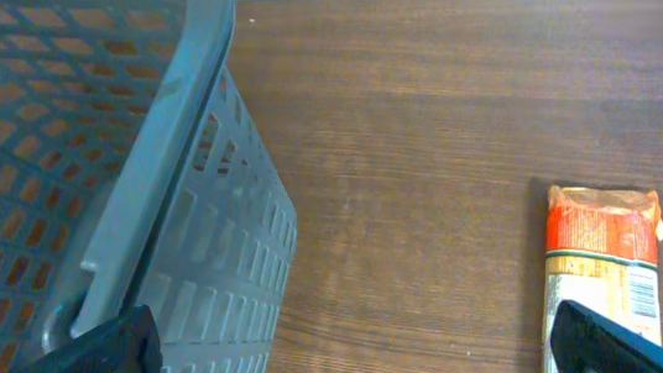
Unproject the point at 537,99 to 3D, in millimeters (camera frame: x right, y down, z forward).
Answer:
(220, -93, 412)

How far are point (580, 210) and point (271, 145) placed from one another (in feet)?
1.049

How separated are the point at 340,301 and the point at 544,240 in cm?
19.8

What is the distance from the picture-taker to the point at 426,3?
0.493 metres

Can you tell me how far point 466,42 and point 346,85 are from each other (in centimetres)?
14.9

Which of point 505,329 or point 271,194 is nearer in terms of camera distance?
point 271,194

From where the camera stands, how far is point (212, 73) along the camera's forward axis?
14.4cm

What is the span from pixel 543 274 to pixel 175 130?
0.337m

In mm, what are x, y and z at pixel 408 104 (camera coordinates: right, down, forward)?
(87, -92, 444)

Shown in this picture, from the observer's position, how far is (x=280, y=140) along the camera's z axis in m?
0.464

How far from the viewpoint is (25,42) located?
28.7 centimetres

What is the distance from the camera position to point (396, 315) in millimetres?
364

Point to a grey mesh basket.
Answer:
[85,146]

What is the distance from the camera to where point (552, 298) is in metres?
0.321

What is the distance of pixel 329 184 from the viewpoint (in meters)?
0.428

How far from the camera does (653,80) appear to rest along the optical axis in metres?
0.391

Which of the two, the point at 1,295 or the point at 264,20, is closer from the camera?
the point at 1,295

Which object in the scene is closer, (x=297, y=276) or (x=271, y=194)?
(x=271, y=194)
